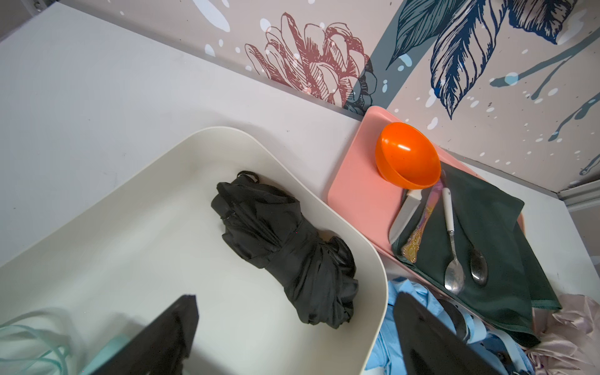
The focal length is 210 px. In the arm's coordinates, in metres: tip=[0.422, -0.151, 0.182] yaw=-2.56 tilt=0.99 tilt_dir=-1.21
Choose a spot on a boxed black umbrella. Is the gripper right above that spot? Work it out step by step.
Boxed black umbrella: pixel (285, 247)
Going straight down, the gripper lands at: (249, 301)
Gap right in the picture ≈ 0.024 m
Gap up in the picture ≈ 0.045 m
Picture right, in the arm's axes = (cos(yaw), sin(yaw)) = (cos(-2.56), sin(-2.56)) = (-0.836, -0.549)
Picture up, in the arm's axes = (-sin(yaw), cos(yaw)) = (0.549, -0.836)
Move = gap right × picture right + gap up × picture up = 0.024 × (-0.836, -0.549) + 0.045 × (0.549, -0.836) = (0.005, -0.051) m
Goal = tip + move = (0.422, -0.151) + (0.005, -0.051) = (0.427, -0.202) m
Length of the move = √(0.005² + (-0.051)²) = 0.051 m
Lined up (within 0.02 m)? 0.051 ≥ 0.02, so no
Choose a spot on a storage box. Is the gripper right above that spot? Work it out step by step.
Storage box: pixel (146, 227)
Going straight down, the gripper lands at: (249, 301)
Gap right in the picture ≈ -0.121 m
Gap up in the picture ≈ 0.069 m
Picture right, in the arm's axes = (cos(yaw), sin(yaw)) = (cos(-2.56), sin(-2.56)) = (-0.836, -0.549)
Picture up, in the arm's axes = (-sin(yaw), cos(yaw)) = (0.549, -0.836)
Move = gap right × picture right + gap up × picture up = -0.121 × (-0.836, -0.549) + 0.069 × (0.549, -0.836) = (0.139, 0.009) m
Goal = tip + move = (0.422, -0.151) + (0.139, 0.009) = (0.561, -0.142) m
Length of the move = √(0.139² + 0.009²) = 0.139 m
Lined up (within 0.02 m)? 0.139 ≥ 0.02, so no
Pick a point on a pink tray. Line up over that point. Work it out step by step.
Pink tray: pixel (354, 191)
Going straight down, the gripper lands at: (249, 301)
Gap right in the picture ≈ 0.153 m
Gap up in the picture ≈ 0.147 m
Picture right, in the arm's axes = (cos(yaw), sin(yaw)) = (cos(-2.56), sin(-2.56)) = (-0.836, -0.549)
Picture up, in the arm's axes = (-sin(yaw), cos(yaw)) = (0.549, -0.836)
Move = gap right × picture right + gap up × picture up = 0.153 × (-0.836, -0.549) + 0.147 × (0.549, -0.836) = (-0.047, -0.207) m
Goal = tip + move = (0.422, -0.151) + (-0.047, -0.207) = (0.375, -0.358) m
Length of the move = √((-0.047)² + (-0.207)²) = 0.212 m
Lined up to begin with (within 0.02 m)? 0.212 ≥ 0.02, so no
